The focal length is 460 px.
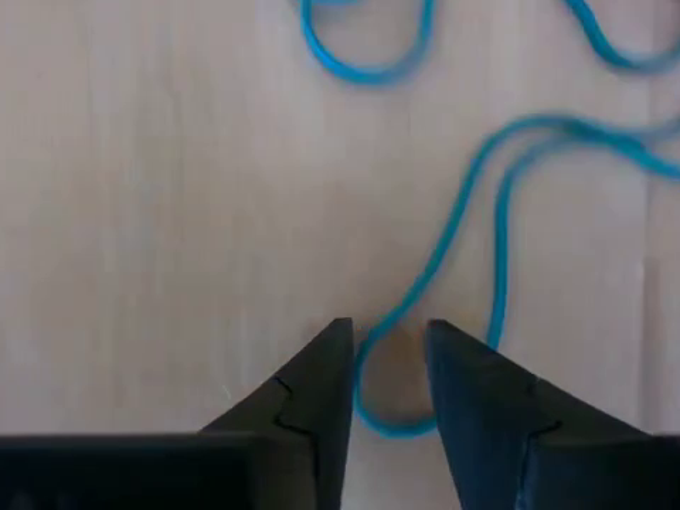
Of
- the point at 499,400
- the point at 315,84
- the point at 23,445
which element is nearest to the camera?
the point at 23,445

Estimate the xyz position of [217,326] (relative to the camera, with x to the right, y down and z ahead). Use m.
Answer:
(-0.029, 0.017, 0.111)

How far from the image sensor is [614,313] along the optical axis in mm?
113

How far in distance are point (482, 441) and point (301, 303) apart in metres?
0.05

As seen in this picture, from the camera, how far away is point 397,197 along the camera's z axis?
10.9 cm

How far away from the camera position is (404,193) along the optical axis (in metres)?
0.11

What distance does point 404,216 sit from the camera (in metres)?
0.11

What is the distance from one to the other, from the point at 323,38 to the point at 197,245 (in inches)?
2.19

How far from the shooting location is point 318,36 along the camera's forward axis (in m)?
0.10

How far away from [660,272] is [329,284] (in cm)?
8.3

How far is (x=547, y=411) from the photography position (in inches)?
2.46

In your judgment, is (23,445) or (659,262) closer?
(23,445)

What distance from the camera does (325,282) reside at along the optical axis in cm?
11.1

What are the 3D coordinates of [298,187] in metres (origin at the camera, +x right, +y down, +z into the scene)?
(-0.010, -0.016, 0.108)

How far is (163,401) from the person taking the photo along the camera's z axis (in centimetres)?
11.3

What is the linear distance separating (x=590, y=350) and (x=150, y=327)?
0.11 metres

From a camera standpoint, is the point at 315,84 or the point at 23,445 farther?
the point at 315,84

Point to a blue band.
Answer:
[367, 347]
